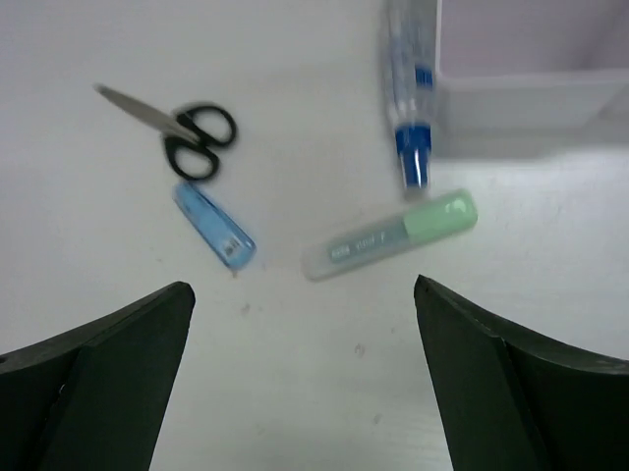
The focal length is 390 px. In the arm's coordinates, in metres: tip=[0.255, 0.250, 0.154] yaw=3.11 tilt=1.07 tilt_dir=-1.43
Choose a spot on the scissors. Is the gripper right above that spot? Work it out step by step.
Scissors: at (178, 128)
Going straight down, the gripper lands at: (365, 295)
Gap right in the picture ≈ -0.147 m
Gap up in the picture ≈ 0.139 m
Picture right, in the arm's axes = (cos(yaw), sin(yaw)) = (cos(3.11), sin(3.11)) = (-1.000, 0.032)
Picture up, in the arm's axes = (-sin(yaw), cos(yaw)) = (-0.032, -1.000)
Move = gap right × picture right + gap up × picture up = -0.147 × (-1.000, 0.032) + 0.139 × (-0.032, -1.000) = (0.143, -0.144) m
Target = tip + move = (0.255, 0.250) + (0.143, -0.144) = (0.398, 0.106) m
Length of the move = √(0.143² + (-0.144)²) = 0.203 m
Lined up (within 0.02 m)? 0.203 ≥ 0.02, so no
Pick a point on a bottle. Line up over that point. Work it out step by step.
Bottle: at (409, 22)
Going straight down, the gripper lands at: (365, 295)
Gap right in the picture ≈ 0.042 m
Gap up in the picture ≈ 0.183 m
Picture right, in the arm's axes = (cos(yaw), sin(yaw)) = (cos(3.11), sin(3.11)) = (-1.000, 0.032)
Picture up, in the arm's axes = (-sin(yaw), cos(yaw)) = (-0.032, -1.000)
Move = gap right × picture right + gap up × picture up = 0.042 × (-1.000, 0.032) + 0.183 × (-0.032, -1.000) = (-0.048, -0.182) m
Target = tip + move = (0.255, 0.250) + (-0.048, -0.182) = (0.207, 0.068) m
Length of the move = √((-0.048)² + (-0.182)²) = 0.188 m
Lined up before moving (within 0.02 m)? 0.188 ≥ 0.02, so no
